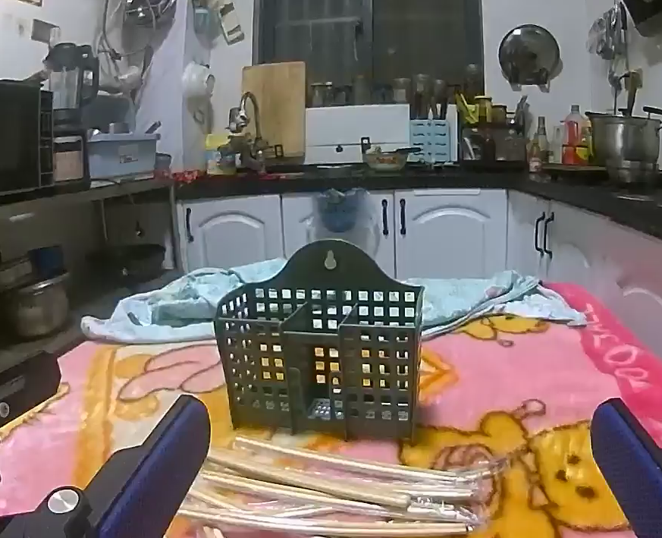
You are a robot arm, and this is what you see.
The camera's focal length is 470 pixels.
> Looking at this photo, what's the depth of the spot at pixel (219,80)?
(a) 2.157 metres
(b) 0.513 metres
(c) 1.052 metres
(a)
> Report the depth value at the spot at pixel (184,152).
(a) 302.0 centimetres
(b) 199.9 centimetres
(b)
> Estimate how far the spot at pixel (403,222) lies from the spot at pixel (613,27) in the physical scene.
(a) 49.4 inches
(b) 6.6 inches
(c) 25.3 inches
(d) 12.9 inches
(a)
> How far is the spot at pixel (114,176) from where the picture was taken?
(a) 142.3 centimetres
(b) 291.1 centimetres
(a)
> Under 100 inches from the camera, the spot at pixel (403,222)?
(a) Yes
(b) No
(a)
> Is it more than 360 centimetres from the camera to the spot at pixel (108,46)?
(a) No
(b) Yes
(a)
